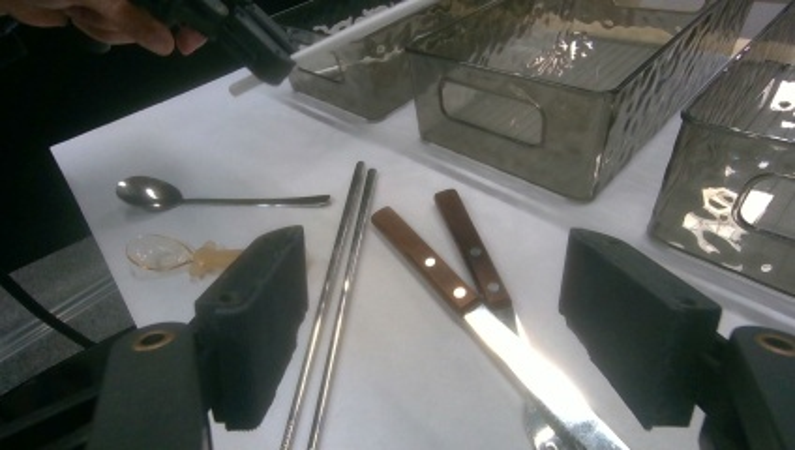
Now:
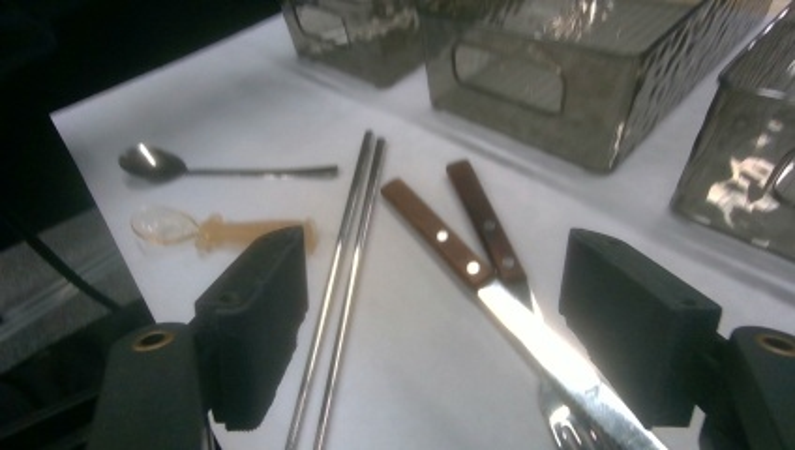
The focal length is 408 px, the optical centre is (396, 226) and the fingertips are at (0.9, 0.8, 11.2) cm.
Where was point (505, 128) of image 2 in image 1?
[490, 159]
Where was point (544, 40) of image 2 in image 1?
[525, 76]
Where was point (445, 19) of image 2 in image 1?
[432, 58]
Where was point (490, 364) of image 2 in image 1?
[476, 386]
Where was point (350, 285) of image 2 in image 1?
[340, 310]
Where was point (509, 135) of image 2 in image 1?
[494, 166]
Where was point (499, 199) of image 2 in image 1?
[485, 227]
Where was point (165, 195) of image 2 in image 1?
[161, 224]
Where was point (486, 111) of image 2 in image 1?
[472, 143]
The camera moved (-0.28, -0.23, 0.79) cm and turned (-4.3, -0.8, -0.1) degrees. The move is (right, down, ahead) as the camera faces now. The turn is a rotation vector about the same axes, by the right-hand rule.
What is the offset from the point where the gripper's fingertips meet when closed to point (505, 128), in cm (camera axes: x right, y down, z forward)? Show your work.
Same point in image 1: (490, 159)
Lens distortion: small
Without the rotation = (490, 159) rotated by (4.3, 0.8, 0.1) degrees = (498, 127)
Disparity in x = 498 - 505 = -7 px, too small to triangulate
Depth: about 28.0 cm
Right of the camera = (x - centre x) * depth / focal length = (505 - 396) * 28.0 / 408 = 7.5 cm
Down from the camera = (y - centre y) * depth / focal length = (128 - 226) * 28.0 / 408 = -6.7 cm
From the fingertips = (right, down, depth) - fingertips = (7.5, -6.7, 28.0) - (0.9, 0.8, 11.2) = (6.6, -7.5, 16.8) cm
If I closed now, would that point be between the fingertips? no
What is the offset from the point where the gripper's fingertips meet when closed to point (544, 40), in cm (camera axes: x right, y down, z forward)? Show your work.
Same point in image 1: (525, 76)
Lens distortion: small
Without the rotation = (525, 76) rotated by (4.3, 0.8, 0.1) degrees = (536, 40)
Disparity in x = 536 - 544 = -8 px, too small to triangulate
Depth: about 21.6 cm
Right of the camera: about 7.9 cm
Down from the camera: about -10.0 cm
From the fingertips = (right, down, depth) - fingertips = (7.9, -10.0, 21.6) - (0.9, 0.8, 11.2) = (7.0, -10.8, 10.4) cm
If I closed now, would that point be between the fingertips? no
